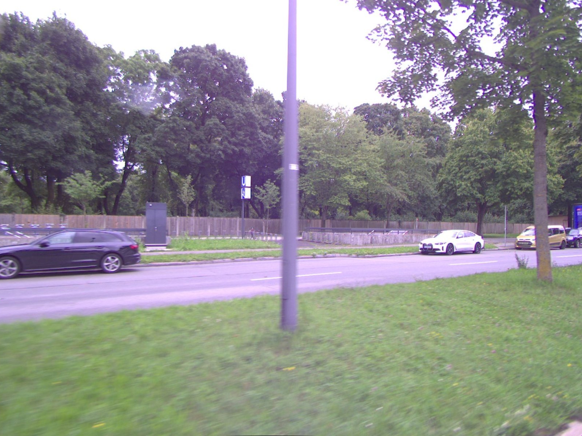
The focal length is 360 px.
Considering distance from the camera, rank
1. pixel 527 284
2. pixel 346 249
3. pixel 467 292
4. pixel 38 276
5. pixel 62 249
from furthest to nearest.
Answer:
pixel 346 249 → pixel 62 249 → pixel 38 276 → pixel 527 284 → pixel 467 292

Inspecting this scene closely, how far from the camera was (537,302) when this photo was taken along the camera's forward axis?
6.13m

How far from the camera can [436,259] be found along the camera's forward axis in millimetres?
15538

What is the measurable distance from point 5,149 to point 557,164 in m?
55.1

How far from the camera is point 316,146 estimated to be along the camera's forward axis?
3523cm

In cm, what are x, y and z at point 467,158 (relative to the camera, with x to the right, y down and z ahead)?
(1822, -593, 3798)

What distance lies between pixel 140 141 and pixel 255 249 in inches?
807

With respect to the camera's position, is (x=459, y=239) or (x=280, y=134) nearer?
(x=280, y=134)

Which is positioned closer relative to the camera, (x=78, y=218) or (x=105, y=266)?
(x=105, y=266)

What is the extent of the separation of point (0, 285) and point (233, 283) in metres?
5.64

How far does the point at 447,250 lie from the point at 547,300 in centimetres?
1615

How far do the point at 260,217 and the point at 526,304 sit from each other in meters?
32.8

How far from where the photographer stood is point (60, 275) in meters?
10.3

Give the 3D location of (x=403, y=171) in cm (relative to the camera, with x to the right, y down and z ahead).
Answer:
(1143, -459, 3720)

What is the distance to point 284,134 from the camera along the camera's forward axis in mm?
4157

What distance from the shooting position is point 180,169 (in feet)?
141

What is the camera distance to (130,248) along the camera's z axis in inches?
471

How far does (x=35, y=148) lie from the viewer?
2681 centimetres

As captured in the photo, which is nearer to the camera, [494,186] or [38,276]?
[38,276]

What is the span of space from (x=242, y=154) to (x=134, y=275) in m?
27.0

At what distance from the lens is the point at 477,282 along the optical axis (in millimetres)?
7917

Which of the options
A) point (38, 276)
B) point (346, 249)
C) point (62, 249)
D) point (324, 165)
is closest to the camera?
point (38, 276)

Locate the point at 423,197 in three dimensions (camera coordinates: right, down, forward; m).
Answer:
(20.93, -3.06, 57.79)
